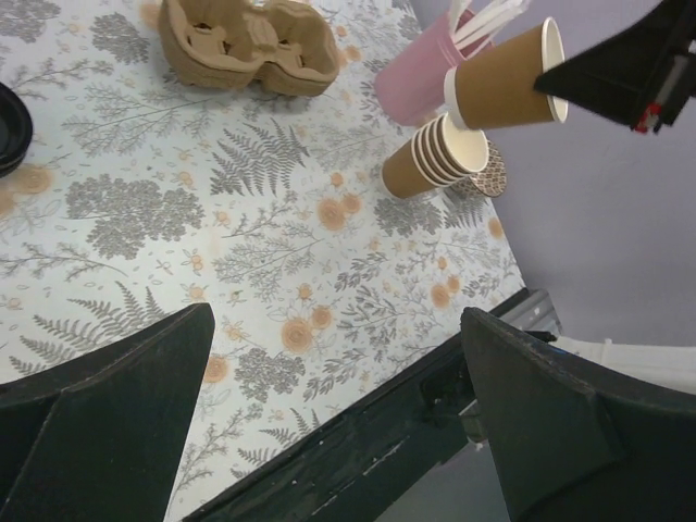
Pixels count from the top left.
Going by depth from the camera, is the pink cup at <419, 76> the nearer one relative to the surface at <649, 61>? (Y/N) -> N
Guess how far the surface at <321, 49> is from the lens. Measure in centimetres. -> Its depth is about 55 centimetres.
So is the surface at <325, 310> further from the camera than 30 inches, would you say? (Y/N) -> N
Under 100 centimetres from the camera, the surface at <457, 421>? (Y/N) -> Y
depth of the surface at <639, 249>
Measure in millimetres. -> It's 685 millimetres away.
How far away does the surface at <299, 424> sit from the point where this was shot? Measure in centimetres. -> The depth is 48 centimetres.
